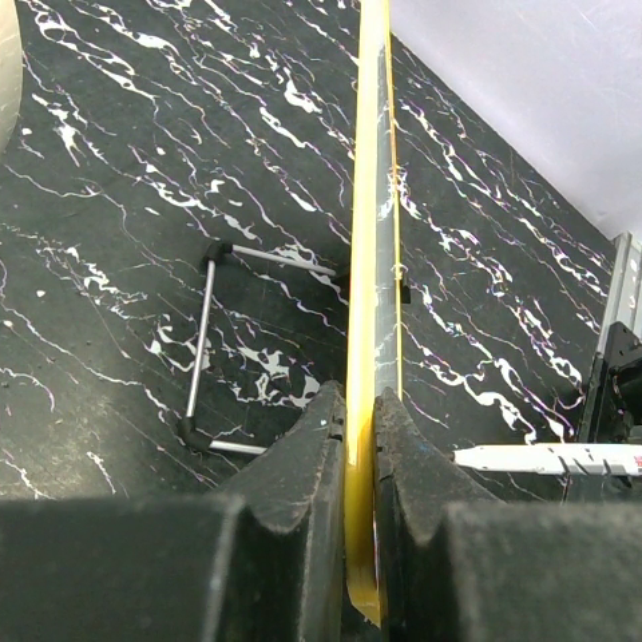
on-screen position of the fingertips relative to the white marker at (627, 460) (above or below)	above
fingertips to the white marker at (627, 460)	10 centimetres
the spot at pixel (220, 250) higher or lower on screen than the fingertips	higher
